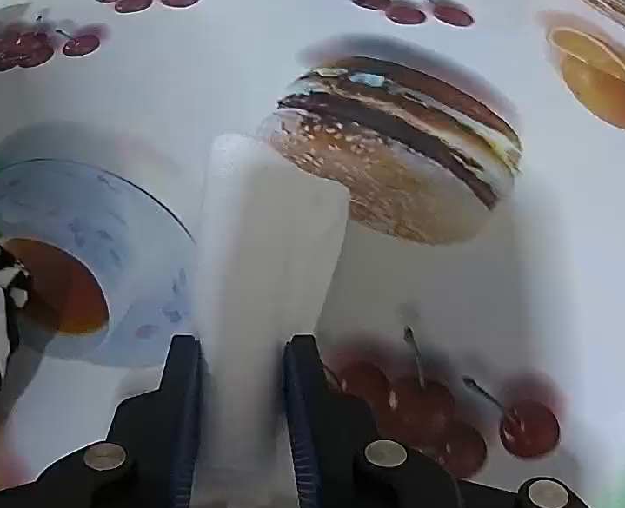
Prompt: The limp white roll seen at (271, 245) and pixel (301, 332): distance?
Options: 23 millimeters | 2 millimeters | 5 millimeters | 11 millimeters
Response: 23 millimeters

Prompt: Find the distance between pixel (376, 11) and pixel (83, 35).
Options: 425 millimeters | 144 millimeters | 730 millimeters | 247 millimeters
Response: 144 millimeters

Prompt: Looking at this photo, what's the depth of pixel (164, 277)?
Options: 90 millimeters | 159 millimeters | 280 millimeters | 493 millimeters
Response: 159 millimeters

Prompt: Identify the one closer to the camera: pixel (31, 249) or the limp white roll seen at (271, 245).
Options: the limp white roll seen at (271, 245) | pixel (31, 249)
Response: the limp white roll seen at (271, 245)

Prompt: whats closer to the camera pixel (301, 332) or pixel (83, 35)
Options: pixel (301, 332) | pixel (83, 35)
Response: pixel (301, 332)

